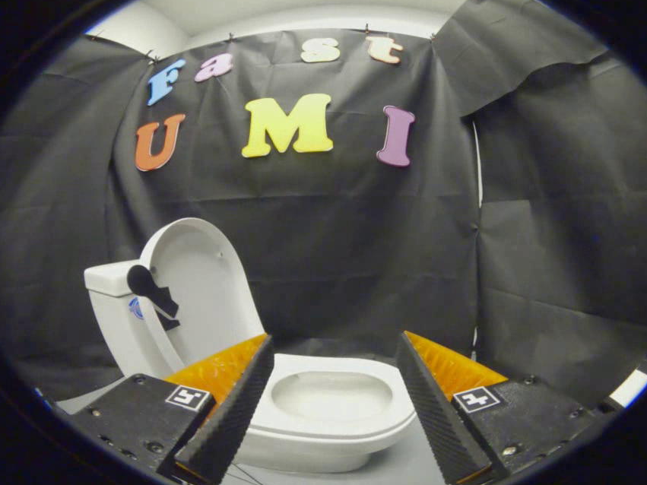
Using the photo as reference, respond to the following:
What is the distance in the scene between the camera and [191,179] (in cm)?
98.8

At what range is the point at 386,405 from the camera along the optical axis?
16.47 inches

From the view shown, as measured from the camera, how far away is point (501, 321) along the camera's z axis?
705 millimetres

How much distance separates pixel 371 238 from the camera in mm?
1036

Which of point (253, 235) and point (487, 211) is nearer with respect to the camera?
point (487, 211)

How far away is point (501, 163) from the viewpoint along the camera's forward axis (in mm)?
689

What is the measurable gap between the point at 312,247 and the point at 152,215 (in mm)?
828

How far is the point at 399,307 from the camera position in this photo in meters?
1.073

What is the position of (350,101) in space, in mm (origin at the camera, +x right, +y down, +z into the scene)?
(107, -711, 901)

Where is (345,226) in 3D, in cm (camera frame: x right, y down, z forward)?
(9.2, -7.9, 102.8)

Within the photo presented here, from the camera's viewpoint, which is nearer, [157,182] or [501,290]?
[501,290]

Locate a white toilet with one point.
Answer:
(334, 429)

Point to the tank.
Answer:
[110, 311]

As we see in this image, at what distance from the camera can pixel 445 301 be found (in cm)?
98.0

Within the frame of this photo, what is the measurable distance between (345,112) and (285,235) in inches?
26.38

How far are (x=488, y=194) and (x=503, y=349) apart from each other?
720 millimetres

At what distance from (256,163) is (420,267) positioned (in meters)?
0.883

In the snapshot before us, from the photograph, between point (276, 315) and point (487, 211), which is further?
point (276, 315)

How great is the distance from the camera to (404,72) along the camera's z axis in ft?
2.809
